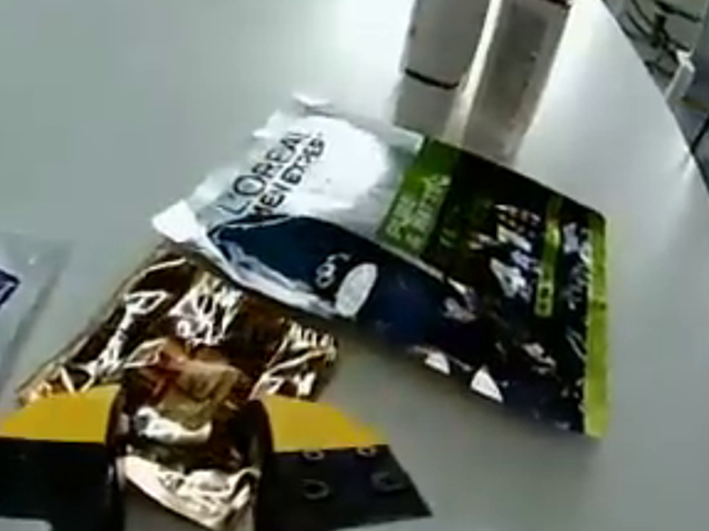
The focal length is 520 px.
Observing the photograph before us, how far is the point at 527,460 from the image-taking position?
139mm

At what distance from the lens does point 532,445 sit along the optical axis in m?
0.143

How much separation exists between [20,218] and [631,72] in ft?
1.584

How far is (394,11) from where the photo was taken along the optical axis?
1.195 feet

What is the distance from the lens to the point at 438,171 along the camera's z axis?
215mm

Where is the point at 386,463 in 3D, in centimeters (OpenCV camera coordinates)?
(0.8, 3.6, 9.1)

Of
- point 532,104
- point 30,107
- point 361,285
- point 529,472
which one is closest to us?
point 529,472

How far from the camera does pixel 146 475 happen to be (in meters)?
0.109

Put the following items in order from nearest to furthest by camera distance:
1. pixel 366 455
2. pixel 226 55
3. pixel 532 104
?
pixel 366 455 → pixel 532 104 → pixel 226 55

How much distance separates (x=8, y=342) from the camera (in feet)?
0.391

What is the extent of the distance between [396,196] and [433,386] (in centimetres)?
7.8

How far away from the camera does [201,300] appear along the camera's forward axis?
146 mm

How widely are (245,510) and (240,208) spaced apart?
10.1 centimetres

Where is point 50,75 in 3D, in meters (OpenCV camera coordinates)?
(-0.145, -0.091, 0.210)

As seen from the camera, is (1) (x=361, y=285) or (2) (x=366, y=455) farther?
(1) (x=361, y=285)

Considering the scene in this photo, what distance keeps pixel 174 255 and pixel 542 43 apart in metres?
0.172

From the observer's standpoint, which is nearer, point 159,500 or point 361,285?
point 159,500

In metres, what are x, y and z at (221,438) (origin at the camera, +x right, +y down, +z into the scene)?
(-0.030, 0.043, 0.121)

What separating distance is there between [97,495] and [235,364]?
0.223ft

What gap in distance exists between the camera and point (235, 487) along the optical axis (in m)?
0.114

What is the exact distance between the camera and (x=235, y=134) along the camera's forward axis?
0.208m

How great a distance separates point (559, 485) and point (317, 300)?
3.74 inches

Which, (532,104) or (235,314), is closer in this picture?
(235,314)
